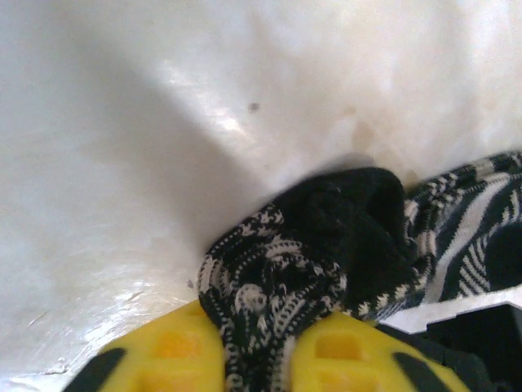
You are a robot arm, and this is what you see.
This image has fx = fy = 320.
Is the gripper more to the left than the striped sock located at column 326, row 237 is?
yep
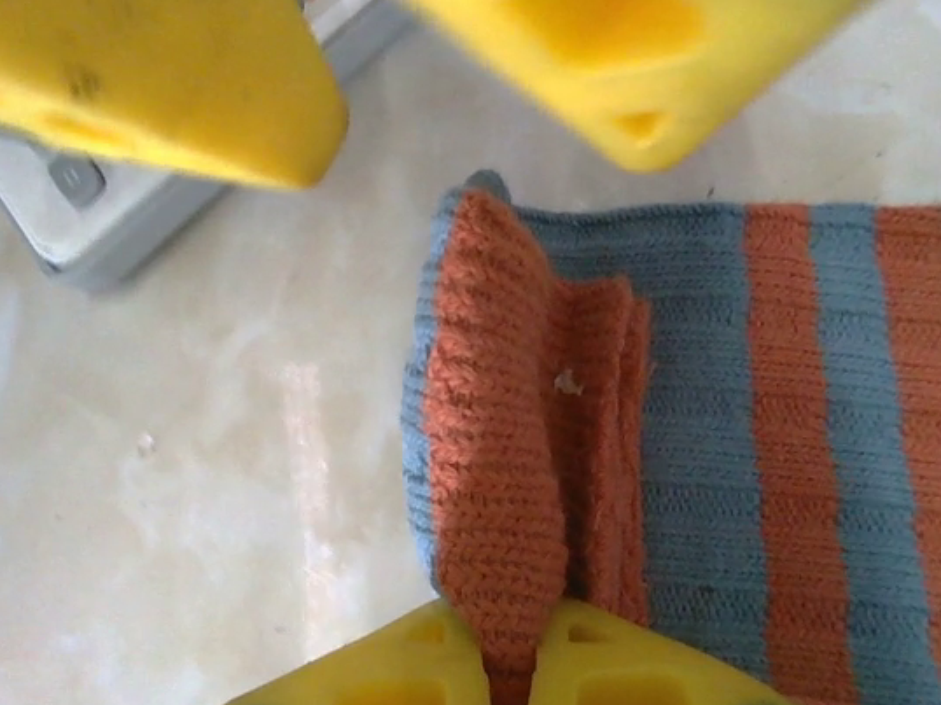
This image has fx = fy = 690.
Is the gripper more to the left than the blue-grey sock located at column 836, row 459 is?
yep
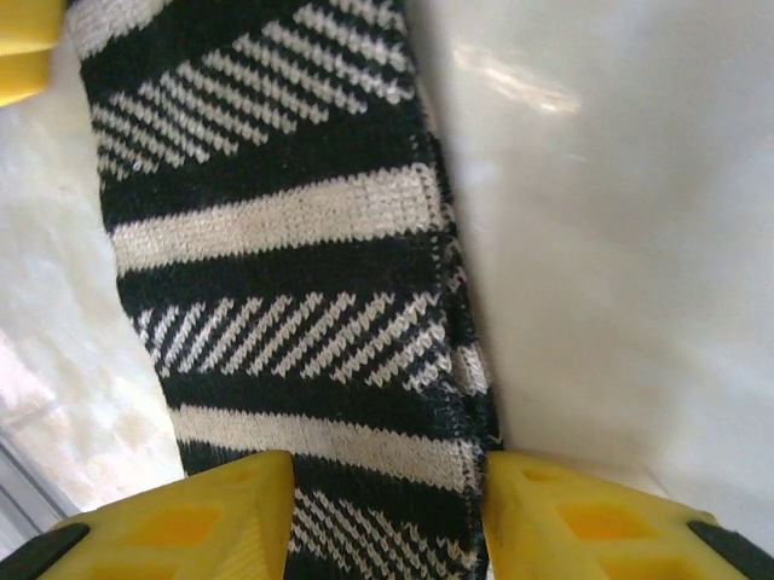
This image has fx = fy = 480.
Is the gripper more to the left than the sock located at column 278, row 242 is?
nope
